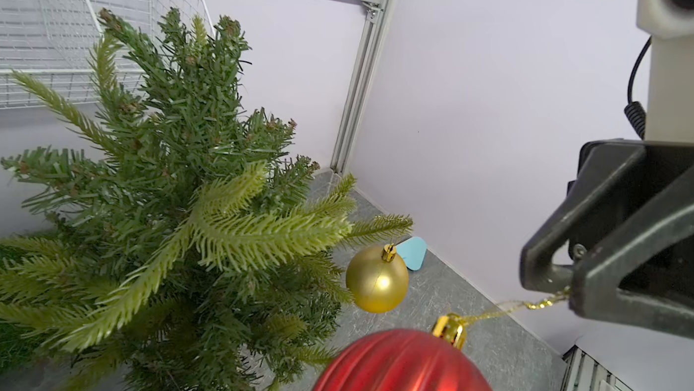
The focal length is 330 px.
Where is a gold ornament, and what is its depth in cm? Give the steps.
Location: (377, 274)
Edges: (351, 292), (405, 265)
Size in the image = sqrt((405 - 351)^2 + (292 - 265)^2) = 60 px
Physical size ≈ 5.3 cm
Distance = focal length * physical size / size in the image = 330 * 5.3 / 60 = 29.1 cm
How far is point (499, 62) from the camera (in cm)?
63.6
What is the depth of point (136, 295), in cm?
15.4
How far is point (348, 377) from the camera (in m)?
0.081
